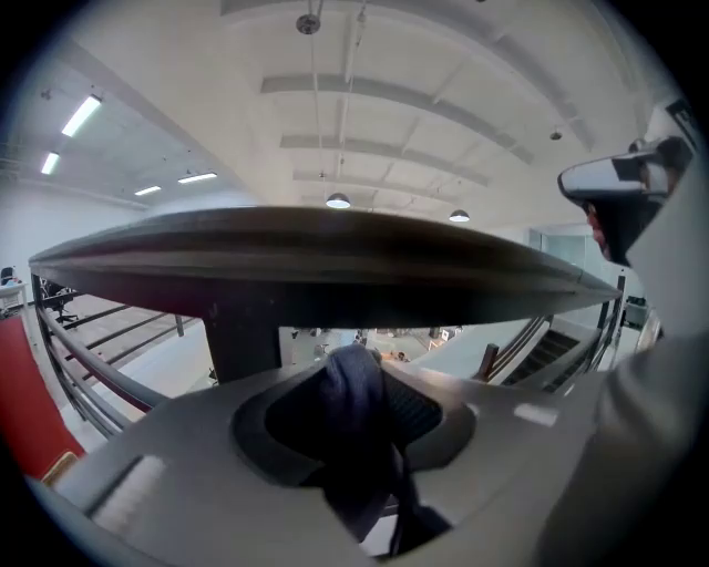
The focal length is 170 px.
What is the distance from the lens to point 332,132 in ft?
8.641

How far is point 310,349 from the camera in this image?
567.5 cm

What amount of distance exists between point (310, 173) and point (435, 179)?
350.2cm

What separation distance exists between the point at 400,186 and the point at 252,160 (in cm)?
399.1

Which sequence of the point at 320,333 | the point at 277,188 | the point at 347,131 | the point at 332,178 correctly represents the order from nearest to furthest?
the point at 347,131 → the point at 277,188 → the point at 332,178 → the point at 320,333

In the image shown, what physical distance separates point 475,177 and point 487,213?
0.993 m

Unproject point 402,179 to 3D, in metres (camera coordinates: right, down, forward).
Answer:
(1.418, -2.985, 4.202)

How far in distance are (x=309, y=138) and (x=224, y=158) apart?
214.8 centimetres

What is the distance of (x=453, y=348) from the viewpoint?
1859 mm

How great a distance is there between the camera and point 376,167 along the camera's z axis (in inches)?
147.98

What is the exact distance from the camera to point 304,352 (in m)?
5.414

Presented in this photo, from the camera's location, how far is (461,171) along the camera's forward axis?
3.241 m

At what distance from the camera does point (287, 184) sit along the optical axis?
154.57 inches

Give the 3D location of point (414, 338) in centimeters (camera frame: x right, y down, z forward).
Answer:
(286.9, 252.7, 726.3)

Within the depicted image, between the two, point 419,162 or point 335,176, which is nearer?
point 419,162

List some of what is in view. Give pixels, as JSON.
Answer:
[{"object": "wide dark band", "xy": [332, 249]}]

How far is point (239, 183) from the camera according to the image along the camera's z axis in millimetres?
2006

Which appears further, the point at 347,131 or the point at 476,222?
the point at 476,222
